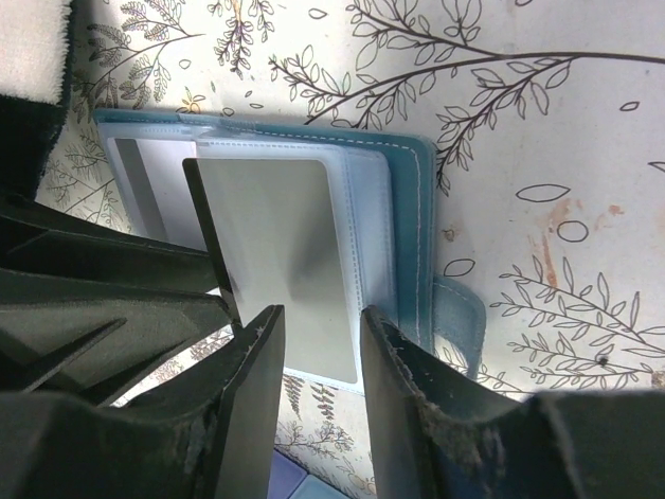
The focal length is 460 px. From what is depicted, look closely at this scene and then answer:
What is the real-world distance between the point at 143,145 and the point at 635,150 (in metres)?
0.164

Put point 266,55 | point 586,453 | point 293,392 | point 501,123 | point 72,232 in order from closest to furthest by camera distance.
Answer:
1. point 586,453
2. point 501,123
3. point 266,55
4. point 72,232
5. point 293,392

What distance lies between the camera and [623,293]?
0.105m

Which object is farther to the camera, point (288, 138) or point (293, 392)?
point (293, 392)

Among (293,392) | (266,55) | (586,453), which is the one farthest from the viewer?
(293,392)

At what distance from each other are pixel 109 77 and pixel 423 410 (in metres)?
0.189

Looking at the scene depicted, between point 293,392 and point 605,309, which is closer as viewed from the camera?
point 605,309

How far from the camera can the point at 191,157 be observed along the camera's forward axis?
0.167 m

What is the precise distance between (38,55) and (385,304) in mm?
146

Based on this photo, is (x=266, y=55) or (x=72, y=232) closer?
(x=266, y=55)

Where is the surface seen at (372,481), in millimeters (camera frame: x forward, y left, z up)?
(209, -18, -107)

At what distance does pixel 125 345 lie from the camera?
15.7 cm

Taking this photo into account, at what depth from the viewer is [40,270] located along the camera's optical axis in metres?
0.161

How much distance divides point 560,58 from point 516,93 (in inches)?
0.42

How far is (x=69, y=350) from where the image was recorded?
0.149 m

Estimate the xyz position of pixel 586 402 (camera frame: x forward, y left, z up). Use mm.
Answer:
(32, -18, -11)

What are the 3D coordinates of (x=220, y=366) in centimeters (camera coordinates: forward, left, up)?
(9.0, 2.2, -2.3)

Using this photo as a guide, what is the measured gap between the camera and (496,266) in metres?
0.122

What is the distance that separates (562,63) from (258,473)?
0.339 ft

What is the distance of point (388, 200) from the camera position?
0.125 m

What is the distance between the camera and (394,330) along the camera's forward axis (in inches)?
4.60

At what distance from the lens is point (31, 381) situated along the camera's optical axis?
0.145m

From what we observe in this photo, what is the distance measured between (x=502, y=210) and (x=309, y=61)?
6.6 cm
